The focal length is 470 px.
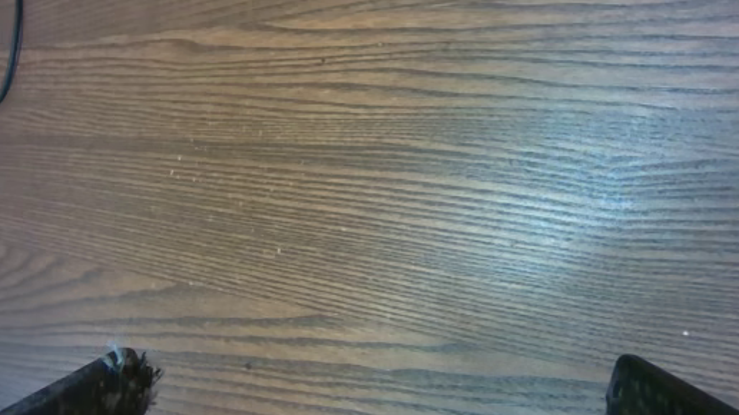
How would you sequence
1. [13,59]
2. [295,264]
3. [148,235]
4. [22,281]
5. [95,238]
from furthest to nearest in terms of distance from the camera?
1. [13,59]
2. [22,281]
3. [95,238]
4. [148,235]
5. [295,264]

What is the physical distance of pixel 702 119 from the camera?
17.9 centimetres

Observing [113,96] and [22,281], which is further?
[22,281]

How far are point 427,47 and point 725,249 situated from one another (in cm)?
15.7

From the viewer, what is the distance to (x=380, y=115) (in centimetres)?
24.1

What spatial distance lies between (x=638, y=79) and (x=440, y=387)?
0.162m

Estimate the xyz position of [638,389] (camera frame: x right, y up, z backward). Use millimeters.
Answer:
(49, -34, -83)

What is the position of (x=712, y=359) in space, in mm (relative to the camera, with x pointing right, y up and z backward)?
(132, -59, -172)

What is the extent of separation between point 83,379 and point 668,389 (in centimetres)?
9.7

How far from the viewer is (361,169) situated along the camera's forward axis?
24.4cm

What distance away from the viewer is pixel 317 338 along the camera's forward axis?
24.8 centimetres

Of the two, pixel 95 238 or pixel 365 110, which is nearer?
pixel 365 110

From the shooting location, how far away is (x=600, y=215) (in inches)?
7.59

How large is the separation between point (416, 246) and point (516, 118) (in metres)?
0.077

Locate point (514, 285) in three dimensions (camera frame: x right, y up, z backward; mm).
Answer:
(65, -35, -206)

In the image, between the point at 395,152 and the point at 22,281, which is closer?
the point at 395,152

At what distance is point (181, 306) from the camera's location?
0.291 metres

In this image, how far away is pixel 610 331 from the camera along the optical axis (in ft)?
0.616

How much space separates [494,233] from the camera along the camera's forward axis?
211 mm

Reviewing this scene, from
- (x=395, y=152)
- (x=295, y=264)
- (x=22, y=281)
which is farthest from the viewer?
(x=22, y=281)

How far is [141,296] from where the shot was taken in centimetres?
30.7

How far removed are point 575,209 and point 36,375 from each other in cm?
38.7

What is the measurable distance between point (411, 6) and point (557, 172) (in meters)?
0.114
